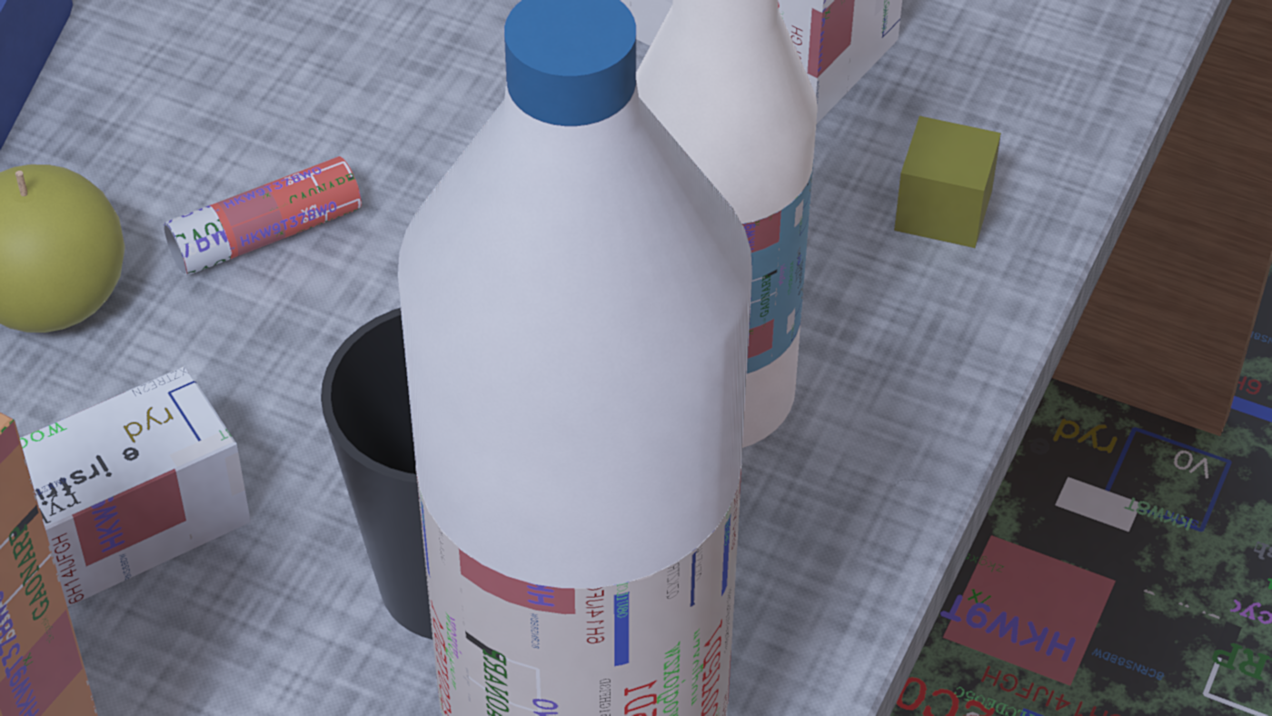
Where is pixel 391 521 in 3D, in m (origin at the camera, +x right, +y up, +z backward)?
(-0.075, -0.050, -0.806)

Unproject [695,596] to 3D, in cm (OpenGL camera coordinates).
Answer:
(1.6, -6.4, -71.5)

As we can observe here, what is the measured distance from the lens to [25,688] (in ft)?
2.395

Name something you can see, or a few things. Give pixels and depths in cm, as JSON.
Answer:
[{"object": "cube", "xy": [947, 182], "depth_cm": 95.6}]

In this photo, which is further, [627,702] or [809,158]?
[809,158]

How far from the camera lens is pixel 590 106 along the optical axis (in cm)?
59.7

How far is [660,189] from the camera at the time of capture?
0.622 metres

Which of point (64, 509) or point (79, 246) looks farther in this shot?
point (79, 246)

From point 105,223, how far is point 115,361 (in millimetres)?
50

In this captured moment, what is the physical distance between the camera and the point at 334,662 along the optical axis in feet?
2.817

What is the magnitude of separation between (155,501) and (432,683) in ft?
0.353

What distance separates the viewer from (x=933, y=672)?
5.644 feet

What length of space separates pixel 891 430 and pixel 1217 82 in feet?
2.536

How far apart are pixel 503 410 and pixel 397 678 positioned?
23.9 centimetres

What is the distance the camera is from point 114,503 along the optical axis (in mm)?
848

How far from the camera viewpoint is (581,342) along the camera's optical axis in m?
0.624

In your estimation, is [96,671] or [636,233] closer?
[636,233]

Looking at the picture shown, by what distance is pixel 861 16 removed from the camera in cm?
100.5
